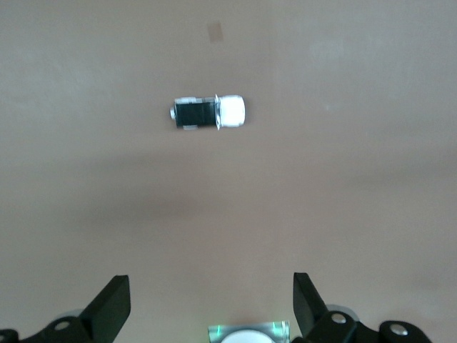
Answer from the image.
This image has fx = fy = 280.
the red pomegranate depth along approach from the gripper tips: not visible
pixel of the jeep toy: (209, 113)
